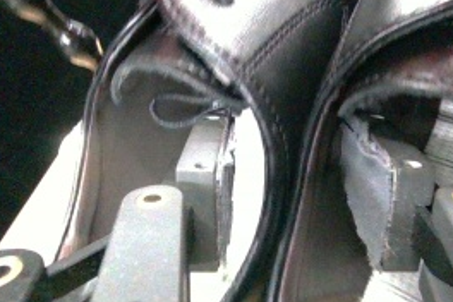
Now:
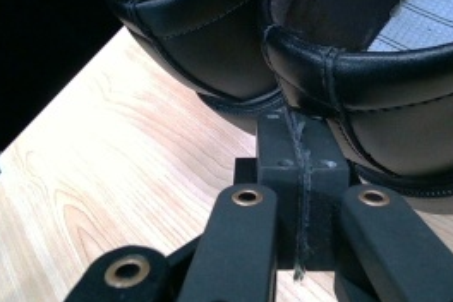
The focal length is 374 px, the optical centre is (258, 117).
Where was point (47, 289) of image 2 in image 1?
out of view
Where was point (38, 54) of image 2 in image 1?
out of view
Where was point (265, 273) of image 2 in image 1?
on the gripper
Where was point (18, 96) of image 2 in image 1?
out of view
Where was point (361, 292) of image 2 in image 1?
on the gripper
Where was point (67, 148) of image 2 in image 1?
out of view
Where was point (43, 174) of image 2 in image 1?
out of view
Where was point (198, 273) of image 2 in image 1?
on the gripper
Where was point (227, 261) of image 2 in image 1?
on the gripper
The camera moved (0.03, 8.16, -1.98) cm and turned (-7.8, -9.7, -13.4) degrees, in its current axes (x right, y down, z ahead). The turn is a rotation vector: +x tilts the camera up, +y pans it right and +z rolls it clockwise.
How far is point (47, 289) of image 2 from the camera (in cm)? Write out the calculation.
Same point in image 1: out of view, so can't triangulate
Depth ≈ 32.4 cm
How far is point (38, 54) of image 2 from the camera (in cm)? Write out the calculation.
Same point in image 1: out of view, so can't triangulate
Depth ≈ 105.5 cm
